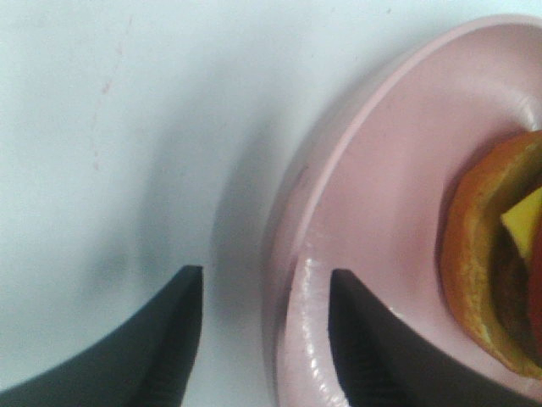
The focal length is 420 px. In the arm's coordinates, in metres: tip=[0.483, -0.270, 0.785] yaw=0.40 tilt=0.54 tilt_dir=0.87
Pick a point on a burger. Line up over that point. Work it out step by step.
Burger: at (495, 264)
Spot straight below the gripper: (238, 274)
Offset right in the picture ≈ 0.092 m
Offset up in the picture ≈ -0.001 m
Picture right, in the arm's axes = (cos(yaw), sin(yaw)) = (cos(0.40), sin(0.40)) = (0.921, 0.389)
Picture up, in the arm's axes = (-sin(yaw), cos(yaw)) = (-0.389, 0.921)
Move = offset right × picture right + offset up × picture up = 0.092 × (0.921, 0.389) + (-0.001) × (-0.389, 0.921) = (0.085, 0.035) m
Goal = tip + move = (0.483, -0.270) + (0.085, 0.035) = (0.568, -0.235) m
Length of the move = √(0.085² + 0.035²) = 0.092 m
Lined up to begin with (within 0.02 m)? 0.092 ≥ 0.02, so no
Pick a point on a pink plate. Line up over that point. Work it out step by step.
Pink plate: at (364, 195)
Spot straight below the gripper: (238, 274)
Offset right in the picture ≈ 0.050 m
Offset up in the picture ≈ 0.025 m
Picture right, in the arm's axes = (cos(yaw), sin(yaw)) = (cos(0.40), sin(0.40)) = (0.921, 0.389)
Picture up, in the arm's axes = (-sin(yaw), cos(yaw)) = (-0.389, 0.921)
Move = offset right × picture right + offset up × picture up = 0.050 × (0.921, 0.389) + 0.025 × (-0.389, 0.921) = (0.036, 0.042) m
Goal = tip + move = (0.483, -0.270) + (0.036, 0.042) = (0.519, -0.228) m
Length of the move = √(0.036² + 0.042²) = 0.055 m
Lined up to begin with (within 0.02 m)? 0.055 ≥ 0.02, so no
